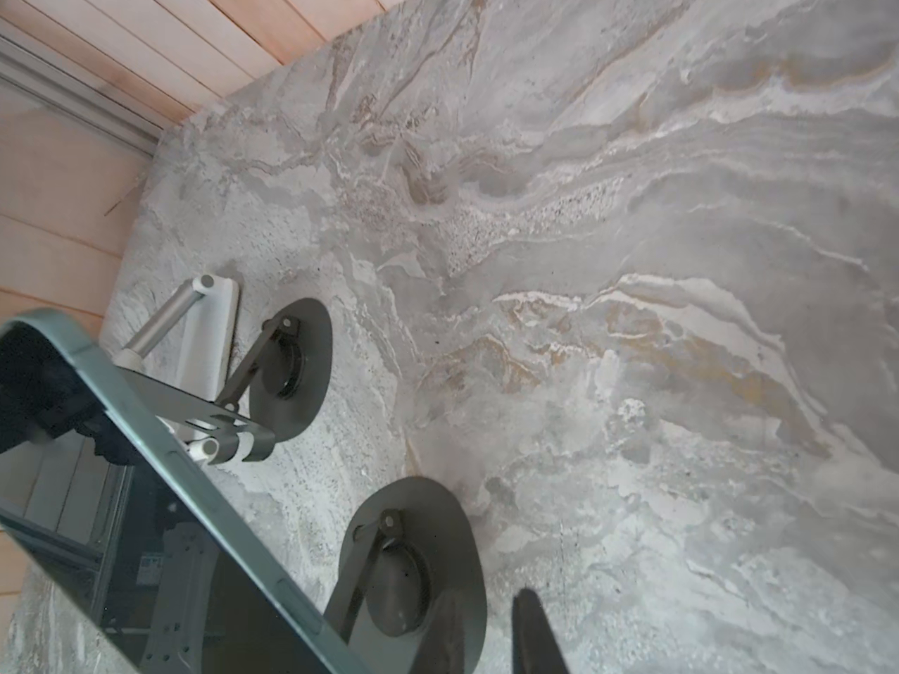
Which direction, left or right, aligns the end effector with the phone? Format: JSON
Answer:
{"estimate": "left"}
Robot self-check: advance 81 millimeters in gripper direction; still short of the phone? Format: JSON
Answer:
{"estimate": false}
